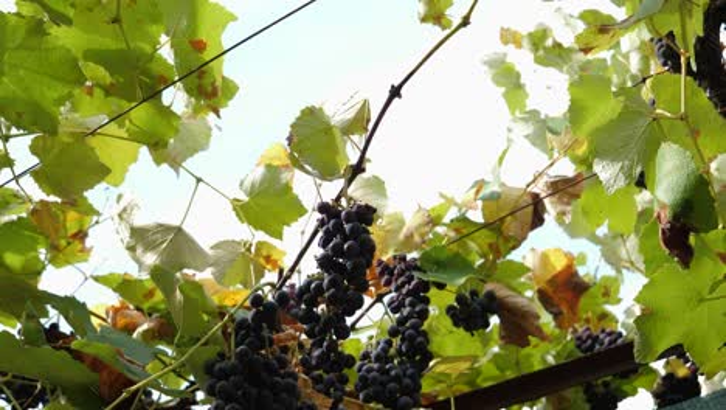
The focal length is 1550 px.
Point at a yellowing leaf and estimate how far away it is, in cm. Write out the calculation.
Location: (557, 284)
Opposite edges: (545, 250), (571, 325)
Size in the image = √((571 − 545)² + (325 − 250)²) = 79 px
Real size ≈ 11.9 cm
Depth = focal length × real size ÷ size in the image = 1550 × 11.9 ÷ 79 = 233.5 cm
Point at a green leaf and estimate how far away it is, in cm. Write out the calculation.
Location: (625, 145)
Opposite edges: (605, 190), (644, 101)
Size in the image = √((644 − 605)² + (190 − 101)²) = 97 px
Real size ≈ 10.6 cm
Depth = focal length × real size ÷ size in the image = 1550 × 10.6 ÷ 97 = 169.4 cm
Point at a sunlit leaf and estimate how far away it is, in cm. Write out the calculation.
Location: (269, 201)
Opposite edges: (256, 168), (281, 236)
Size in the image = √((281 − 256)² + (236 − 168)²) = 72 px
Real size ≈ 9.1 cm
Depth = focal length × real size ÷ size in the image = 1550 × 9.1 ÷ 72 = 195.9 cm
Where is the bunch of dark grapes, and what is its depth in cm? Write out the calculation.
Location: (473, 309)
Opposite edges: (452, 319), (495, 300)
Size in the image = √((495 − 452)² + (319 − 300)²) = 47 px
Real size ≈ 6.0 cm
Depth = focal length × real size ÷ size in the image = 1550 × 6.0 ÷ 47 = 197.9 cm
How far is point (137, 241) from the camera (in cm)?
190.6
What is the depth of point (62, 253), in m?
2.15
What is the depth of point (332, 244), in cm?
173.2
